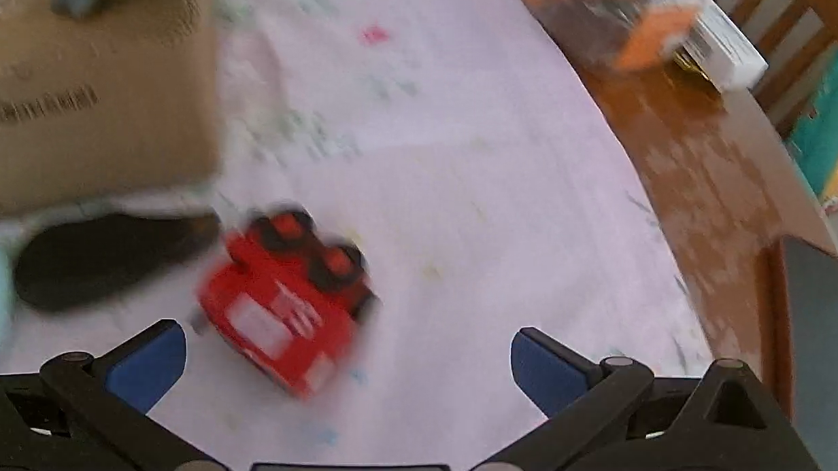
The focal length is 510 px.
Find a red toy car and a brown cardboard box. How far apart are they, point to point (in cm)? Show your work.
Red toy car: at (290, 301), depth ≈ 14.8 cm
Brown cardboard box: at (32, 107), depth ≈ 13.9 cm
Gap in the image plane ≈ 10.5 cm
Depth gap = 14.8 − 13.9 = 0.9 cm
Distance = √(gap in the image plane² + depth gap²) = √(10.5² + 0.9²) = 10.5 cm
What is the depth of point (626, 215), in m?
0.215
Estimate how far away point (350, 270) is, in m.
0.155
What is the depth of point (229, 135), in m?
0.219
